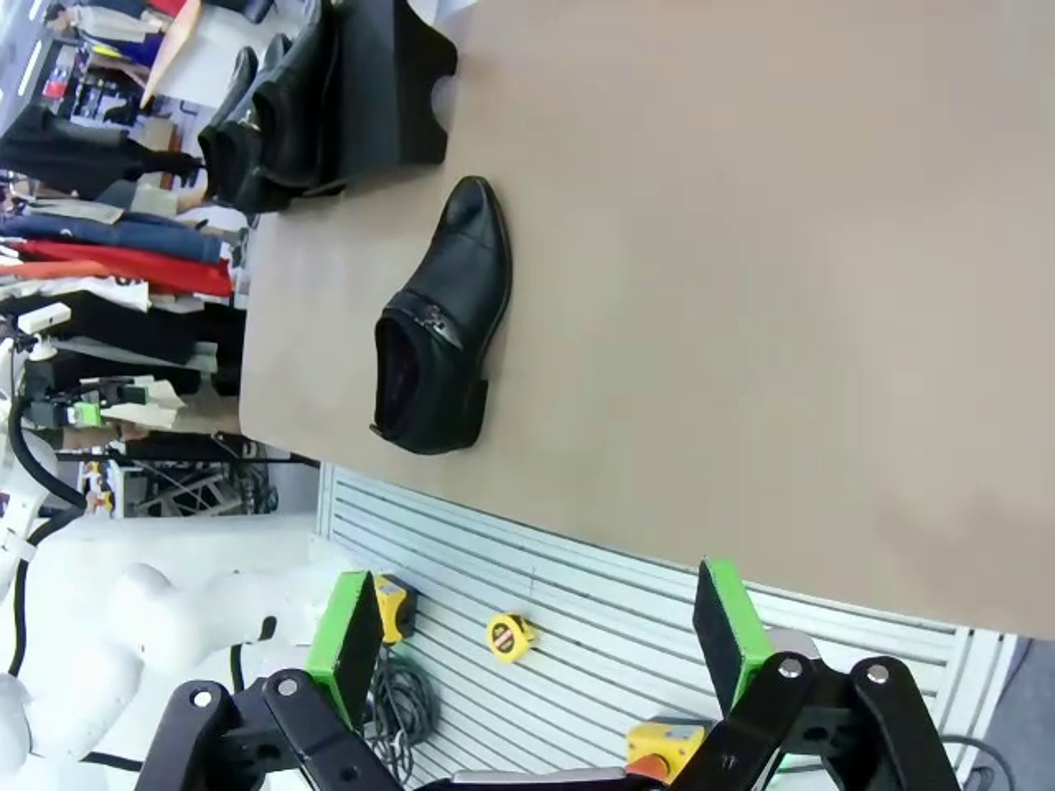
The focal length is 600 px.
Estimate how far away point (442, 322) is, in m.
0.53
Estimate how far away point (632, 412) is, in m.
0.47
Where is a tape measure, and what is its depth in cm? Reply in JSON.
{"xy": [511, 635], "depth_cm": 70.6}
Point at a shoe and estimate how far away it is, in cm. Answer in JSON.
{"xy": [434, 330], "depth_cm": 52.6}
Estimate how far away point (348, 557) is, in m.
0.96
